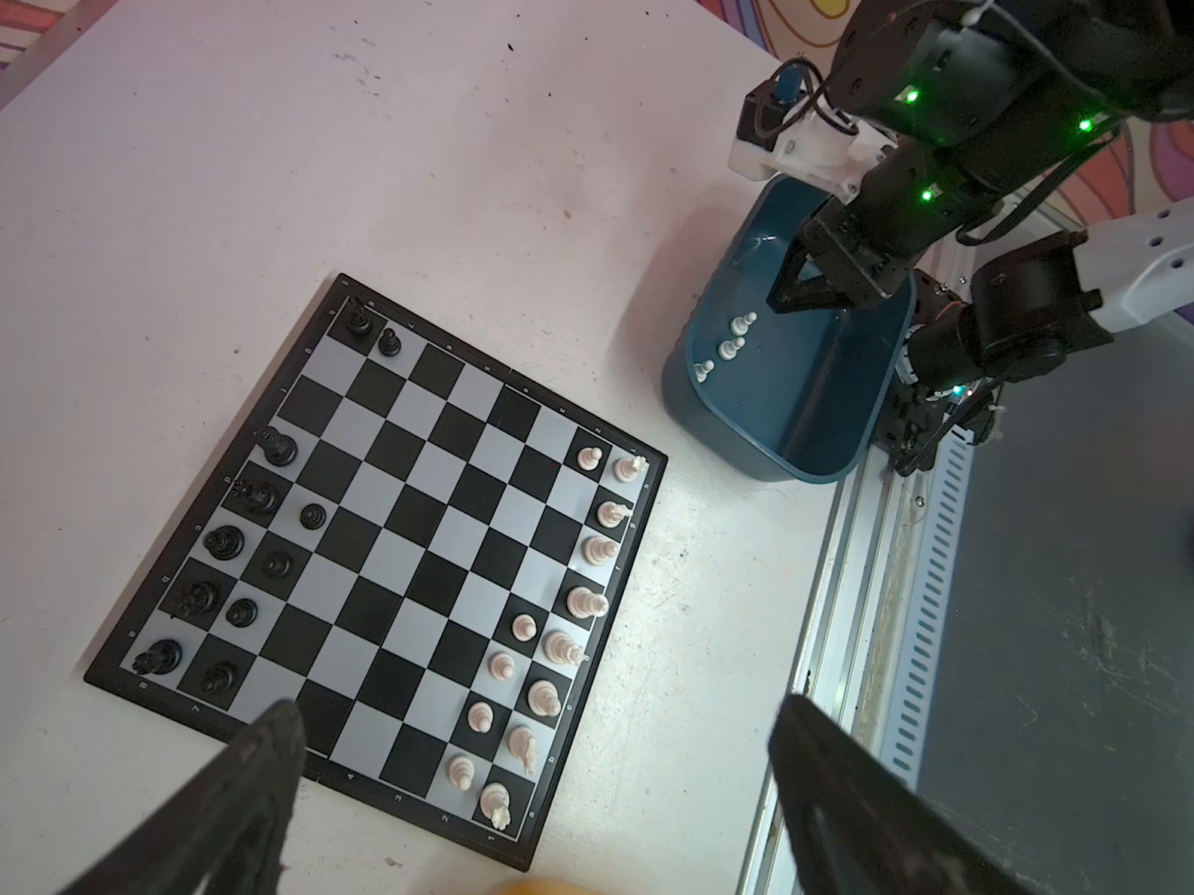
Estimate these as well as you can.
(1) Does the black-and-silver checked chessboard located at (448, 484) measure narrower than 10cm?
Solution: No
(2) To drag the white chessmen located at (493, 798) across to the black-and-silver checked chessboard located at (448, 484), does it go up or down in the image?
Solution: Up
